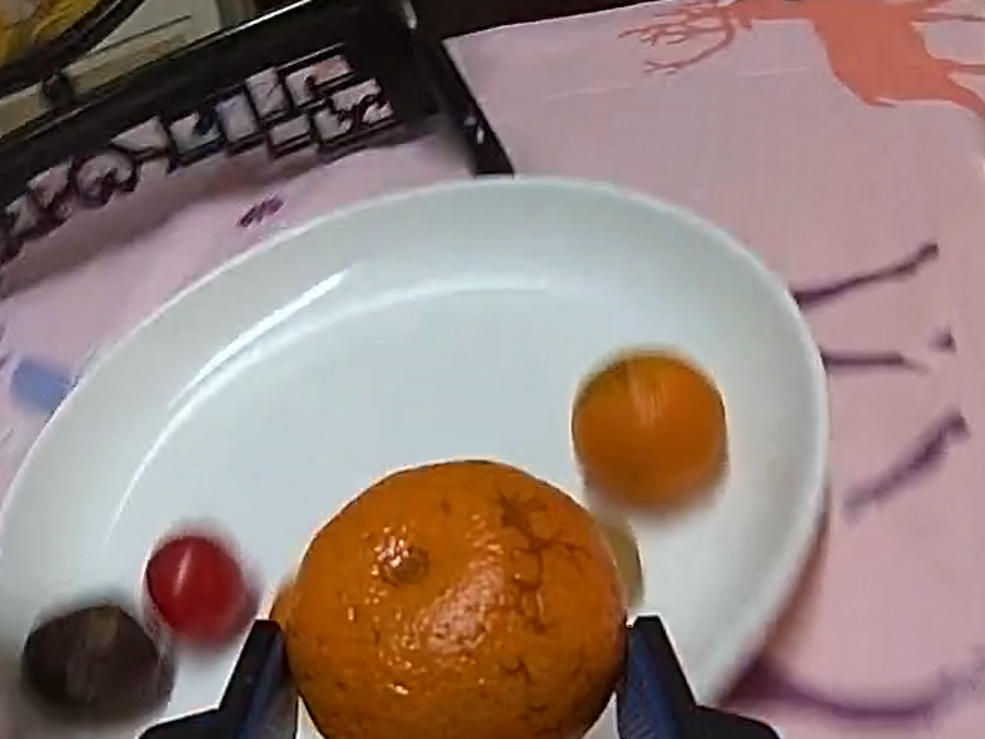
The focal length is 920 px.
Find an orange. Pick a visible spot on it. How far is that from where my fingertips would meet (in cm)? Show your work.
Where the fingertips would meet: pixel (471, 664), depth ≈ 12.9 cm
Orange: pixel (456, 606), depth ≈ 11.2 cm
Forward = object depth − fingertip depth = 11.2 − 12.9 = -1.7 cm
Right of the fingertips ≈ -0.2 cm
Down from the fingertips ≈ -1.2 cm
Straight-line distance = √(forward² + right² + down²) = √((-1.7)² + (-0.2)² + (-1.2)²) = 2.1 cm
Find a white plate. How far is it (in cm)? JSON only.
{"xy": [430, 324], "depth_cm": 32.7}
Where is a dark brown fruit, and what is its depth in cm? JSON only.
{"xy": [92, 665], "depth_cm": 22.5}
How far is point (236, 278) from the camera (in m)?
0.347
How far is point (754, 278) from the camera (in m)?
0.257
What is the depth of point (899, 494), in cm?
22.4
